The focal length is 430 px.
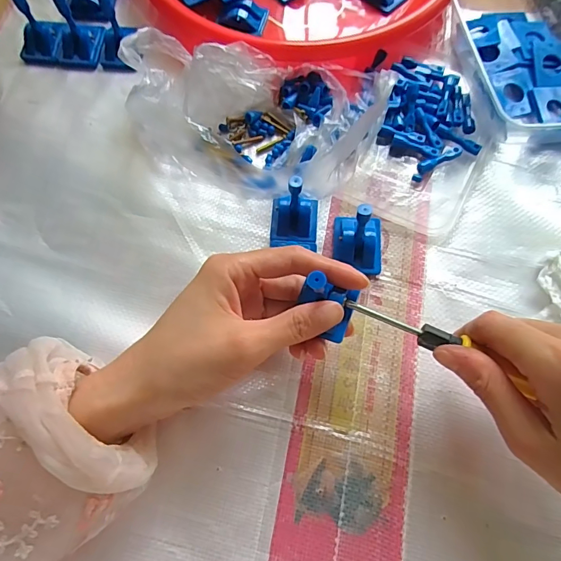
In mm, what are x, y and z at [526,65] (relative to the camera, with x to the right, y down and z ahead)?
(206, -180, 357)

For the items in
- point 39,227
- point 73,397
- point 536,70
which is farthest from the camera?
point 536,70

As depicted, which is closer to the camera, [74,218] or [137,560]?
[137,560]

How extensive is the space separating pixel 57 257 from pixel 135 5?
0.914 ft

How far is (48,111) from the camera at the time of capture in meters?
0.36

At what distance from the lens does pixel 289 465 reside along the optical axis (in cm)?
26.2

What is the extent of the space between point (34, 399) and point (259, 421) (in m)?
0.13

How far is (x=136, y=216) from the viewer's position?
322 millimetres

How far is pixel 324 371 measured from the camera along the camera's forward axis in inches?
11.08

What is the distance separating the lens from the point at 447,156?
33.0 centimetres

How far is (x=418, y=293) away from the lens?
0.30 metres

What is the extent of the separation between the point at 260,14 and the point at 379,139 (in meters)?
0.17

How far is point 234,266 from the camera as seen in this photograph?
0.24 m

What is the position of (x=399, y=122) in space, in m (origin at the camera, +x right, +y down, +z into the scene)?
(0.095, -0.126, 0.341)

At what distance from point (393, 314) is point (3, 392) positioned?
231mm

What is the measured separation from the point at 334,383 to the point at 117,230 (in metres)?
0.19

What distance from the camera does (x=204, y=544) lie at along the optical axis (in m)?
0.25

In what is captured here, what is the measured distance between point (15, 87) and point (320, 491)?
40.6 centimetres

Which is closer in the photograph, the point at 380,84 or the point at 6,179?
the point at 380,84

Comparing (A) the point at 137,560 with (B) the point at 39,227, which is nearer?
(A) the point at 137,560

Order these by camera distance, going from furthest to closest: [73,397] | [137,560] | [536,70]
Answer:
[536,70], [137,560], [73,397]

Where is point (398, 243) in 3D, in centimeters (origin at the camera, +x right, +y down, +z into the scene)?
(8.8, -2.8, 31.6)

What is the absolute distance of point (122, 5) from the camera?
41.5 cm
